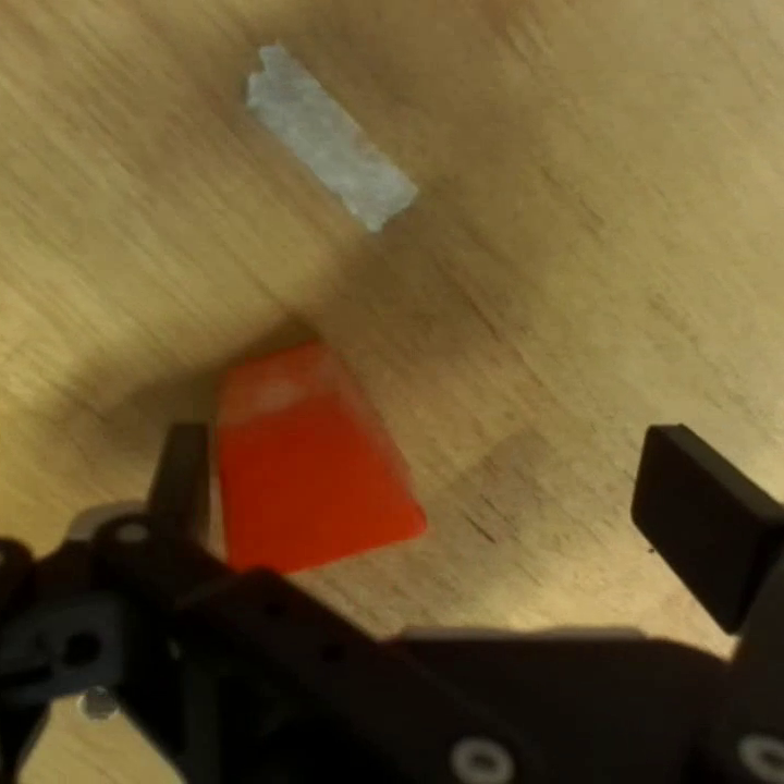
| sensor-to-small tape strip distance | 0.164 m |
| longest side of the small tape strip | 0.041 m |
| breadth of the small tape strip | 0.014 m |
